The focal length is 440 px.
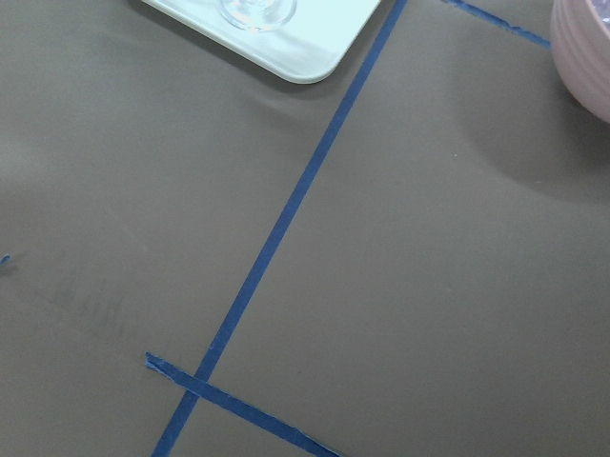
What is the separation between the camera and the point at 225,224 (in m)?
0.334

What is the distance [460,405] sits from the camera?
309 mm

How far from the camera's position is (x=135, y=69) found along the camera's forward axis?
36.6 centimetres

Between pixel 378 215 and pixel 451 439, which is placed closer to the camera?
pixel 451 439

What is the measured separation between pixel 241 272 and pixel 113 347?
0.099 metres

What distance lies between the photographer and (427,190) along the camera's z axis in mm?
356

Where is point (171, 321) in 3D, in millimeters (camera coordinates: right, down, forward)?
(-94, 63, 309)

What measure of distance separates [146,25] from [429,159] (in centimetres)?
26.7

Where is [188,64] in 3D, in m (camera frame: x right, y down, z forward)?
(-0.098, -0.140, 0.372)

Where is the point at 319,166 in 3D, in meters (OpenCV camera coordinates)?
(0.011, -0.052, 0.354)

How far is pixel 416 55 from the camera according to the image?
0.394 m

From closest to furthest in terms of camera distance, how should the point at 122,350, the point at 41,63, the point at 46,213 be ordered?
the point at 122,350 < the point at 46,213 < the point at 41,63

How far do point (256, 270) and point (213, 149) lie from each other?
0.341 ft

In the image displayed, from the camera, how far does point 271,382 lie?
0.303 meters

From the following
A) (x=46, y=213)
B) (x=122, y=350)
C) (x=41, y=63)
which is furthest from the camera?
(x=41, y=63)

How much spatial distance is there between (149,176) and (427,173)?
22.0 centimetres

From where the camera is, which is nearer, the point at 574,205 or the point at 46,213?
the point at 46,213

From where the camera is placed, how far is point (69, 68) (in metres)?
0.362

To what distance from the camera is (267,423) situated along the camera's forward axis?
0.968 feet

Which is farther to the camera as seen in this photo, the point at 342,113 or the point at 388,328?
the point at 342,113

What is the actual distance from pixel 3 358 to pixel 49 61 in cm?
23.5

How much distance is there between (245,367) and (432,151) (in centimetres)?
22.5

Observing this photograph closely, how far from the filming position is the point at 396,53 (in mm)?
393
